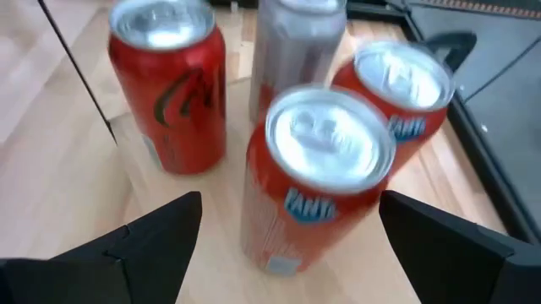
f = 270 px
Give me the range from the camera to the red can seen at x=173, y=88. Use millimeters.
149 millimeters

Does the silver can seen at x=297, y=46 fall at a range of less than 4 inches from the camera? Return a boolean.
False

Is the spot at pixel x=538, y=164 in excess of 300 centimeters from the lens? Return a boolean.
False

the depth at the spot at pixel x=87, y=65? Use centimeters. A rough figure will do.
35 centimeters

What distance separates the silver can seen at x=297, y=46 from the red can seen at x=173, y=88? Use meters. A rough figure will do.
0.09 meters

